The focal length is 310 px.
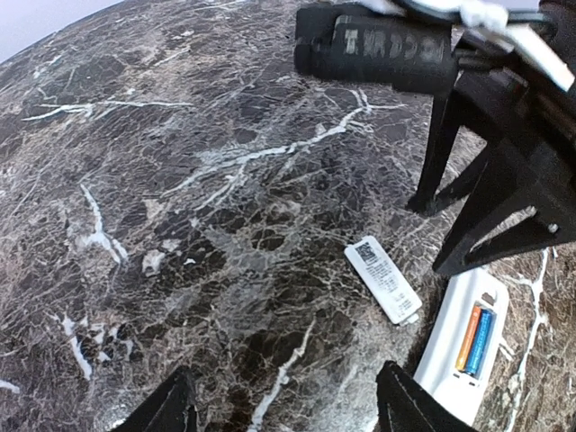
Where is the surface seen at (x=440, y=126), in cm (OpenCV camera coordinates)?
(7.9, -4.5, 13.4)

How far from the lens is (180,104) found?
230 millimetres

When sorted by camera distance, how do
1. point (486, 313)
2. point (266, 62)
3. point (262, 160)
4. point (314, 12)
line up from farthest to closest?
point (266, 62), point (262, 160), point (486, 313), point (314, 12)

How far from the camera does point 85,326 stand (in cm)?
14.4

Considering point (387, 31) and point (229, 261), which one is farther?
point (229, 261)

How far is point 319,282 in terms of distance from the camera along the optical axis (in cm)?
17.6

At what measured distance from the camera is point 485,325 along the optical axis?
15.3 cm

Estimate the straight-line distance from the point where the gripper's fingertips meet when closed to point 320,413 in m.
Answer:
0.072

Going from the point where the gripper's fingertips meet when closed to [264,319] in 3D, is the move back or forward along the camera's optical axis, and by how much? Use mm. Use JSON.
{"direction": "forward", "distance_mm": 70}

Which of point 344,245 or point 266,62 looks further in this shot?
point 266,62

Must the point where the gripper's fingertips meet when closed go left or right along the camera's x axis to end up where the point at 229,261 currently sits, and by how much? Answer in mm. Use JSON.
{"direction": "left", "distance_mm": 32}

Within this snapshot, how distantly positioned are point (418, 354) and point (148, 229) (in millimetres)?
181

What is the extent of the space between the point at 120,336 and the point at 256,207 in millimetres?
114

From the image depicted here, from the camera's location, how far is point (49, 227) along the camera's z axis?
0.168 meters

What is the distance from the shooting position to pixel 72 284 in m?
0.154

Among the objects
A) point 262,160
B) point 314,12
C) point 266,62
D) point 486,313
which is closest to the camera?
point 314,12

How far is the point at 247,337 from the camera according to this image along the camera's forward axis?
157mm

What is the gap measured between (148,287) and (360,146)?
181 millimetres

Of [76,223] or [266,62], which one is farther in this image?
[266,62]

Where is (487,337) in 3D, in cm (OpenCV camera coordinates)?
(12.7, 7.3, 15.0)

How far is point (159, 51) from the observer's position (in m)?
0.266

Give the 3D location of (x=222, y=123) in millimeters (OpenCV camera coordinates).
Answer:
(-44, -71, 225)

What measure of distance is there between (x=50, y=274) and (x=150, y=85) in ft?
0.582

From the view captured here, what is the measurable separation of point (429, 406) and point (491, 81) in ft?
0.400

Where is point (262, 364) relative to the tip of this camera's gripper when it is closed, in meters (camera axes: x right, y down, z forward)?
(-0.012, 0.023, 0.058)

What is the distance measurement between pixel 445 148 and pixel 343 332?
11.4 cm

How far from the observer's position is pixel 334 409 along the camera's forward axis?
0.142 metres
